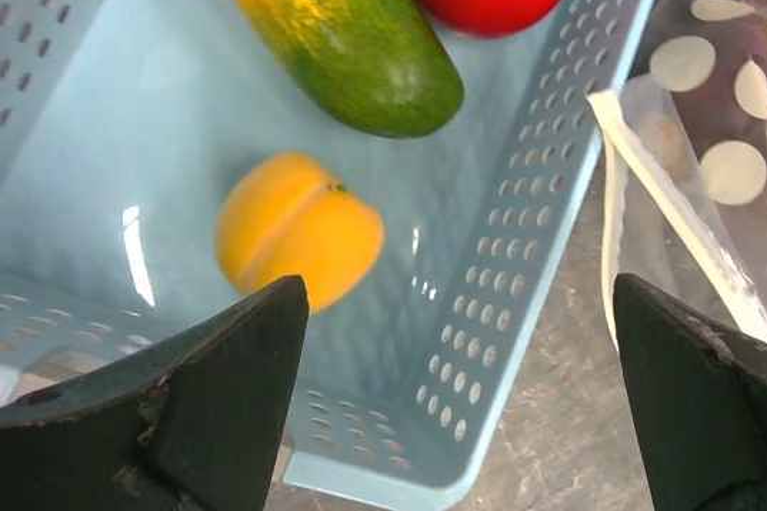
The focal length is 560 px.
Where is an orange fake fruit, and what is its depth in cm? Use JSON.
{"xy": [290, 221], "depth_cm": 20.2}
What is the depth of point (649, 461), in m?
0.120
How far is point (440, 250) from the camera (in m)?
0.280
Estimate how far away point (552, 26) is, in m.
0.299
